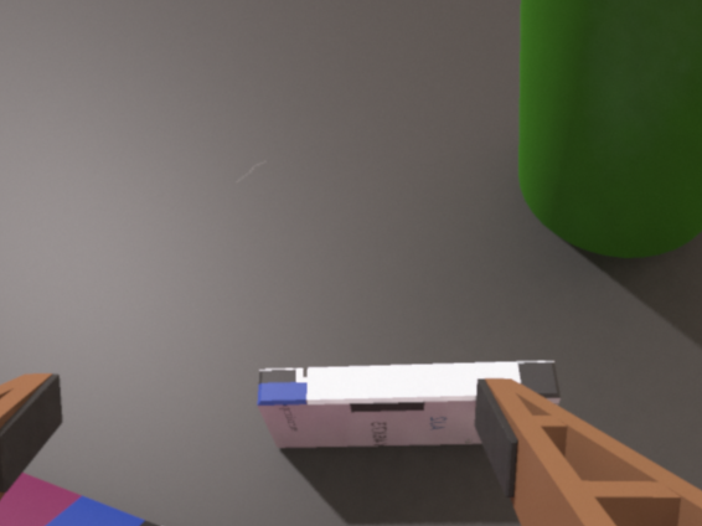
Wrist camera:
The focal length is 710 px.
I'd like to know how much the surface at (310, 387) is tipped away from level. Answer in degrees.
0

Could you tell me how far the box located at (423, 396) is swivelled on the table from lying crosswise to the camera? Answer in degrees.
1

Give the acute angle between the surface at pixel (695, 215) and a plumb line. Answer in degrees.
7

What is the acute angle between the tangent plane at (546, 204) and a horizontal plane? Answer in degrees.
83

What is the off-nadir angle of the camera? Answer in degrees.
32

